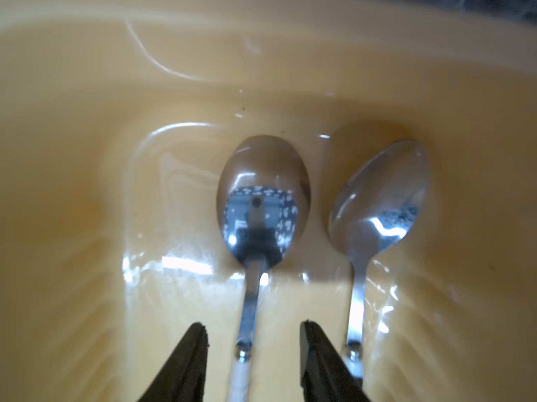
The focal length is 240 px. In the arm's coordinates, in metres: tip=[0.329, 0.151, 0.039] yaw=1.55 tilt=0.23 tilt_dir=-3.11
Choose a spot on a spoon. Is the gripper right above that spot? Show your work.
Spoon: pixel (262, 197)
Where the gripper would land: (253, 299)
Error right in the picture ≈ 0.003 m
Error up in the picture ≈ 0.049 m
Picture right, in the arm's axes = (cos(yaw), sin(yaw)) = (cos(1.55), sin(1.55)) = (0.021, 1.000)
Picture up, in the arm's axes = (-sin(yaw), cos(yaw)) = (-1.000, 0.021)
Move = error right * picture right + error up * picture up = 0.003 * (0.021, 1.000) + 0.049 * (-1.000, 0.021) = (-0.049, 0.004) m
Goal = tip + move = (0.329, 0.151) + (-0.049, 0.004) = (0.280, 0.155) m
Distance to move = sqrt((-0.049)^2 + 0.004^2) = 0.049 m
Lined up (within 0.02 m)? 0.049 >= 0.02, so no
